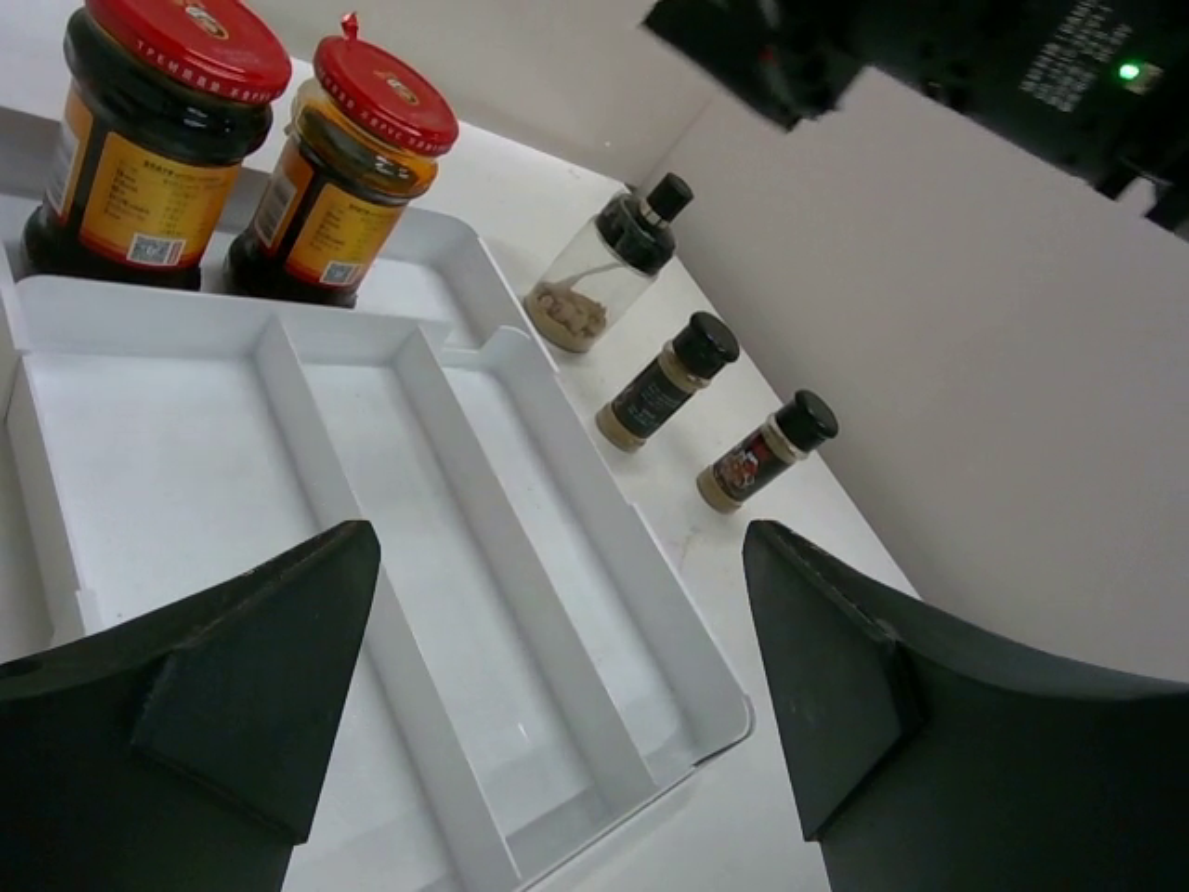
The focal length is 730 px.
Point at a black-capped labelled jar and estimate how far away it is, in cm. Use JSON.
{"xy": [803, 426], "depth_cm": 49.5}
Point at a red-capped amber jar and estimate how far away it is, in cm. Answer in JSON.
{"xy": [374, 129], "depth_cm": 29.2}
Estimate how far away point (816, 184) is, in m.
0.791
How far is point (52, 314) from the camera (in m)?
0.272
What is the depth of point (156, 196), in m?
0.265
